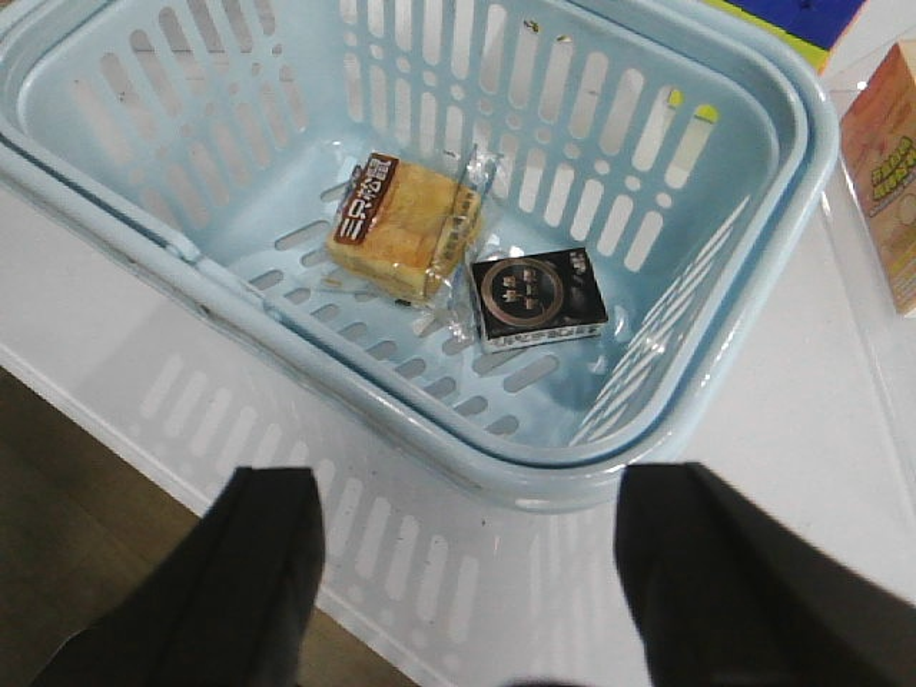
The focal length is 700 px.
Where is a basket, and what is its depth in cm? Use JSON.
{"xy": [192, 132], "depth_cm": 39.3}
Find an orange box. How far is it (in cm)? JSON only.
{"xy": [879, 122], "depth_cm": 46.3}
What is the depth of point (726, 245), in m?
0.273
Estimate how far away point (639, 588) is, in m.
0.107
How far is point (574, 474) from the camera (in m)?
0.212
